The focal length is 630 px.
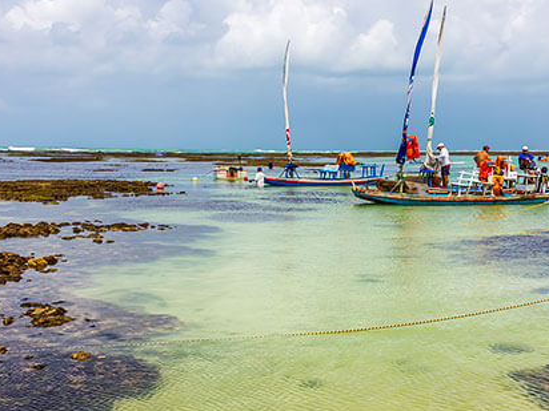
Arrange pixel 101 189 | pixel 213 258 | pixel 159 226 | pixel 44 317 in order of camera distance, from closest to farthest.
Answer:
pixel 44 317 → pixel 213 258 → pixel 159 226 → pixel 101 189

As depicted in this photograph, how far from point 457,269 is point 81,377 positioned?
1165cm

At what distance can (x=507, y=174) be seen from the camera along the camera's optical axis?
112ft

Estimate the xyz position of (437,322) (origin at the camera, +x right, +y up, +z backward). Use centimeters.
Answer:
(310, -224, -1182)

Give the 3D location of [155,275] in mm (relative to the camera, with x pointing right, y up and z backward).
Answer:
(-3044, -1814, -15929)

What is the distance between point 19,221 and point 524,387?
23.1m

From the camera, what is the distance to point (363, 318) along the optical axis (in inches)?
481

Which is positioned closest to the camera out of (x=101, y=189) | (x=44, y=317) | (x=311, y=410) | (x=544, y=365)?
(x=311, y=410)

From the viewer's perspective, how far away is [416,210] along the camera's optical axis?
32845 mm

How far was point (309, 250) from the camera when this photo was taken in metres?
20.5

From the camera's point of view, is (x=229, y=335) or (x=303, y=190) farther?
(x=303, y=190)

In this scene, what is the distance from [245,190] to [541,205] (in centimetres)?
2111

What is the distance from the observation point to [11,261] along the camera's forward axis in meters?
16.7

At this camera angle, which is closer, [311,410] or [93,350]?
[311,410]

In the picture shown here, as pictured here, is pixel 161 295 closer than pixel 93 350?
No

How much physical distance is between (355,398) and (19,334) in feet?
19.7

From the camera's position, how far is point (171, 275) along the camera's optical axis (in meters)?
16.0

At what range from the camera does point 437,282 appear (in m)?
15.6

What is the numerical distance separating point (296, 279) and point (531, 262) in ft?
24.3

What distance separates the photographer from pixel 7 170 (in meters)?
70.3

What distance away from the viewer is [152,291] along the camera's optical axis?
14.1m

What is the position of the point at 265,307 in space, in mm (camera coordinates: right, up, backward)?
(-183, -2159, -13050)

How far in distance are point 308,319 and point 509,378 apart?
14.0 feet
